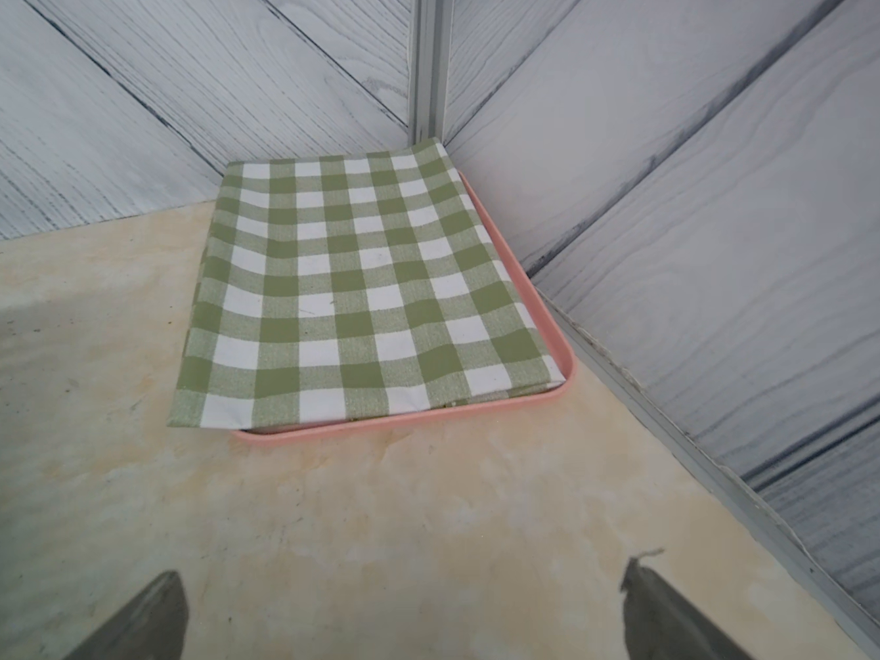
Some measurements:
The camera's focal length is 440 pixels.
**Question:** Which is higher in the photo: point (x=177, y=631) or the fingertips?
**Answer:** In the photo, the fingertips appear higher than point (x=177, y=631).

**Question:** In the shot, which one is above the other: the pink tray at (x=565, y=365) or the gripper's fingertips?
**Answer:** In the shot, the pink tray at (x=565, y=365) is above the gripper's fingertips.

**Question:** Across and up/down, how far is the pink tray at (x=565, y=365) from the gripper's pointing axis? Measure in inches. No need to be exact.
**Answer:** You'd move 4 inches right and 2 inches down.

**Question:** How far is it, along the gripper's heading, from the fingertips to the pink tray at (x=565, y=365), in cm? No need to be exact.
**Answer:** 17 centimeters in the pointing direction.

